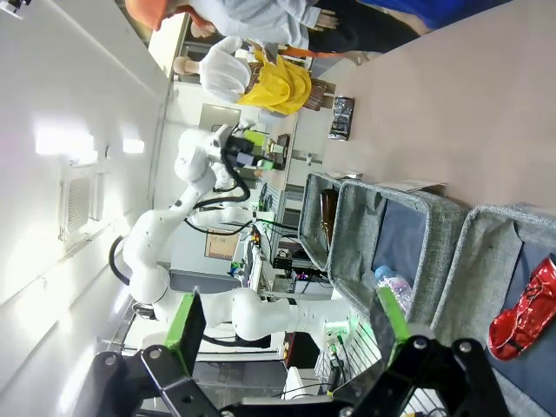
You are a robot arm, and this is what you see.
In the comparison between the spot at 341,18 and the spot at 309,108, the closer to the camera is the spot at 341,18.
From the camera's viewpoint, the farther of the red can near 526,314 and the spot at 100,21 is the spot at 100,21.
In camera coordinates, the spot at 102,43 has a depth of 253.5 centimeters.
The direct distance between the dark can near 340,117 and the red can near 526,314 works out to 75.3 centimeters.
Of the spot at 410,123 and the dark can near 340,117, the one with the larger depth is the dark can near 340,117.
